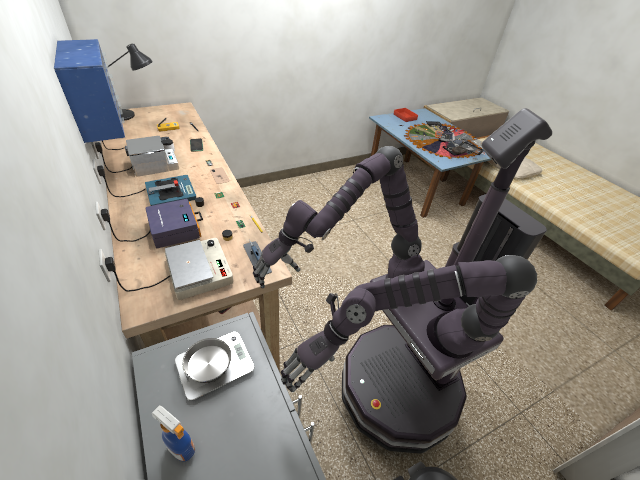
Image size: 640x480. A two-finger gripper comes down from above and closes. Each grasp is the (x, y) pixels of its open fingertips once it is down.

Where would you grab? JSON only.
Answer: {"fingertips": [[162, 432], [178, 415]]}

